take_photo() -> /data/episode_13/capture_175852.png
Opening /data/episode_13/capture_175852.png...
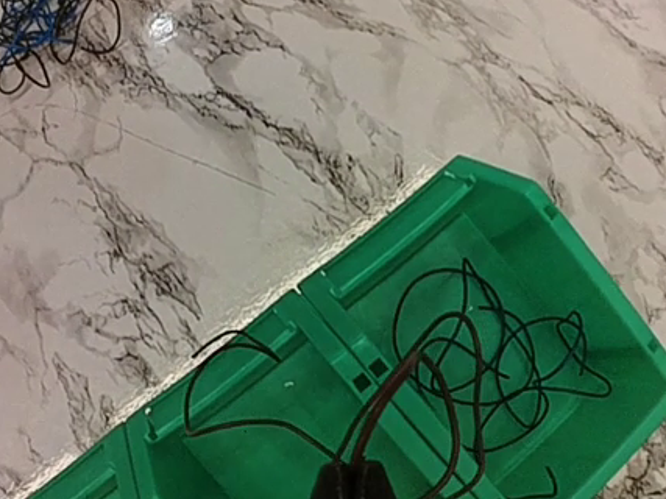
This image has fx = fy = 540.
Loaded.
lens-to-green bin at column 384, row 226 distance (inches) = 11.3
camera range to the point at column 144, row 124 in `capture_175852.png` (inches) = 13.0
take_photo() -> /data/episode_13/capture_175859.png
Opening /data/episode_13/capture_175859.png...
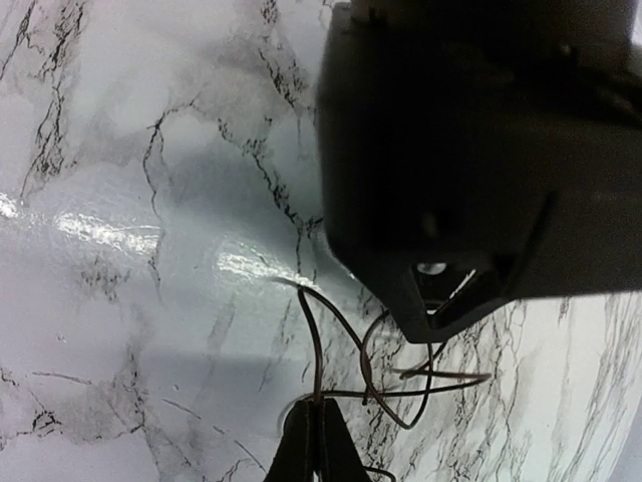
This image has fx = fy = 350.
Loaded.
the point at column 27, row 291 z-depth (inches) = 3.3
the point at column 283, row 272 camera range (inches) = 4.5
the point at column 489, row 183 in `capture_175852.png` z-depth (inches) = 10.7
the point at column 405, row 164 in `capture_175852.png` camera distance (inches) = 13.0
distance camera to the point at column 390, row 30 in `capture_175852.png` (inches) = 13.6
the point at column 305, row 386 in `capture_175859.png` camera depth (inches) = 4.6
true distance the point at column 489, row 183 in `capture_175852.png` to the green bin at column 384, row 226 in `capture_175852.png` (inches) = 2.4
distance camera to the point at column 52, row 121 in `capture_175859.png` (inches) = 3.4
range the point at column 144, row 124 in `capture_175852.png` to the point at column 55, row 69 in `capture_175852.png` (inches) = 3.5
